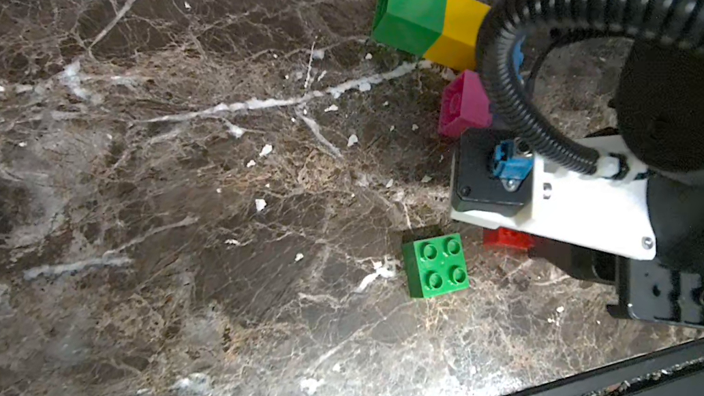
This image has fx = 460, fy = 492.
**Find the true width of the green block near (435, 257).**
Approximately 3.6 centimetres.

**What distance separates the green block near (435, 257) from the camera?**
Approximately 27.2 centimetres.

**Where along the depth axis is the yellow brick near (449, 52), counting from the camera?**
Approximately 30.9 centimetres.

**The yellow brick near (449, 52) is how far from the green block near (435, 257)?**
Approximately 13.1 centimetres.

